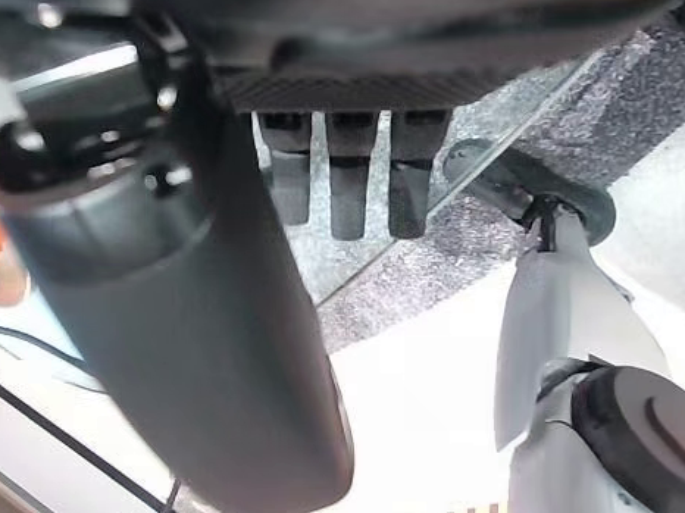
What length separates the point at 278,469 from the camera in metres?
0.07

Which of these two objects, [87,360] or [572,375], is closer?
[87,360]

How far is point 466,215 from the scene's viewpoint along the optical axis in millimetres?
647

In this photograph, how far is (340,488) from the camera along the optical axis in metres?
0.09

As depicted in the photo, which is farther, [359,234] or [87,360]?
[359,234]

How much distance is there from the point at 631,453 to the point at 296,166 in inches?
7.66

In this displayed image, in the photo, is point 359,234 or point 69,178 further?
point 359,234

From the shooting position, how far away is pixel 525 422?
0.25 metres

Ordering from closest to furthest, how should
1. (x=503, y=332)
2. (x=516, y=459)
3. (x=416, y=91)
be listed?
1. (x=416, y=91)
2. (x=516, y=459)
3. (x=503, y=332)

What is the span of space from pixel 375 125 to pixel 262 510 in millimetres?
102

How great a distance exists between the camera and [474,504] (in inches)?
36.27

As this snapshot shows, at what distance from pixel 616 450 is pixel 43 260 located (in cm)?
24.3

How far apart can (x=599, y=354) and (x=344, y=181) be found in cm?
20.9

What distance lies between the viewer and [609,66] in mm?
515

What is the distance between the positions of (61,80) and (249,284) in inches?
1.21

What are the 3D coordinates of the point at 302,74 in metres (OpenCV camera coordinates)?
(-0.006, -0.025, 0.059)

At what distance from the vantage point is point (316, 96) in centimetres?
6.8

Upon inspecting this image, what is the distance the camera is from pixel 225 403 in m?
0.06

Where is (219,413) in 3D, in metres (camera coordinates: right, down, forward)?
(-0.017, 0.022, 0.062)

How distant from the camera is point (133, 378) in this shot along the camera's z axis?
0.06m

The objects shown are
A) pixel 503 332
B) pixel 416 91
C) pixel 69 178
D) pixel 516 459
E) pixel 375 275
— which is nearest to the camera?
pixel 69 178

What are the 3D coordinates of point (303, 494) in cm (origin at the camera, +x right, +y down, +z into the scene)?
(-0.7, 4.3, 8.3)

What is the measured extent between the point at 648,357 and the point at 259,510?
28.6 centimetres
